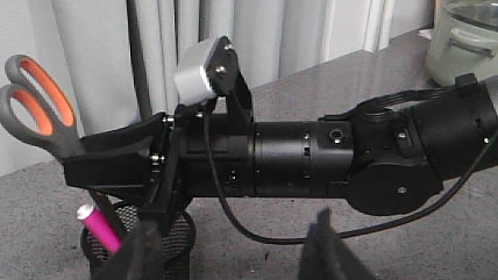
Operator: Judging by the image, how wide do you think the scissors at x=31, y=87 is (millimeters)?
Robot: ~70 millimetres
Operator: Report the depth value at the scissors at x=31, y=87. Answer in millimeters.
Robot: ~383 millimetres
